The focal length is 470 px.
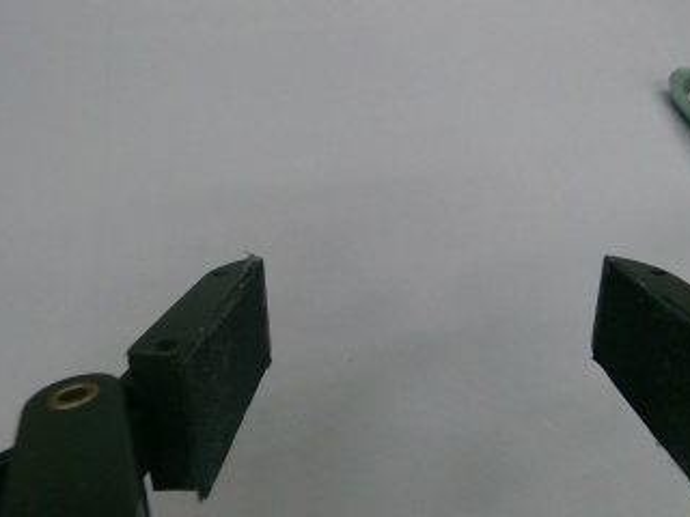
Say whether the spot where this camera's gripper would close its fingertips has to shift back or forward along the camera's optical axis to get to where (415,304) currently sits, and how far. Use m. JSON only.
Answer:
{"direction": "forward", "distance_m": 0.042}

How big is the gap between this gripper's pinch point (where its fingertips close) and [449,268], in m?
0.054

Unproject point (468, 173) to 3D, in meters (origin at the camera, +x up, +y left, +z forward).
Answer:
(0.035, -0.052, 0.191)

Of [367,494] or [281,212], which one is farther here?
[281,212]

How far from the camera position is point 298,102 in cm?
21.4

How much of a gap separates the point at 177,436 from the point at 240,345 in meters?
0.020

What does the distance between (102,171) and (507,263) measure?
0.157 meters

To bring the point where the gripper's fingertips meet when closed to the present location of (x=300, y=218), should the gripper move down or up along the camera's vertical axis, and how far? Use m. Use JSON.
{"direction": "up", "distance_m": 0.022}

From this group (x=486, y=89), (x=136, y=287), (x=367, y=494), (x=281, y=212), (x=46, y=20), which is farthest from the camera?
(x=46, y=20)

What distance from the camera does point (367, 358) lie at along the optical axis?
5.64 inches

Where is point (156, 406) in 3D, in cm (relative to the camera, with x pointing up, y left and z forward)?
(-2.1, 2.7, 6.9)

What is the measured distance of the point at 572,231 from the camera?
17.4cm

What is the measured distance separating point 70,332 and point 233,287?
0.088 metres

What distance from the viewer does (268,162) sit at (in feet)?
0.628

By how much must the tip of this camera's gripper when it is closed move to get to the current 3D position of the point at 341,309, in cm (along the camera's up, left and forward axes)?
(-0.9, 2.0, 4.1)

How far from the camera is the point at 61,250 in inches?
6.47

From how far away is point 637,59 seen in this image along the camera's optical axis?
0.246 metres

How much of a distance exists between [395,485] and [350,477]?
12 mm

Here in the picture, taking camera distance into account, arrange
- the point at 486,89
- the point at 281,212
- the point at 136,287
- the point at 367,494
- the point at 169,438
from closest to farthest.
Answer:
the point at 169,438, the point at 367,494, the point at 136,287, the point at 281,212, the point at 486,89

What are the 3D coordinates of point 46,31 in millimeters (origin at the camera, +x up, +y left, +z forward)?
(111, 145, 240)

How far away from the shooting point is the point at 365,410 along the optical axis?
0.134m

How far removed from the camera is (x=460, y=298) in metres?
0.156

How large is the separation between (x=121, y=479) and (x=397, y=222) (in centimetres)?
13.6

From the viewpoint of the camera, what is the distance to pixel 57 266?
0.528ft

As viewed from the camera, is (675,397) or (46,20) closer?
(675,397)

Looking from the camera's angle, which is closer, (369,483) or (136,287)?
(369,483)

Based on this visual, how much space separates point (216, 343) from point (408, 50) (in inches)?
8.37
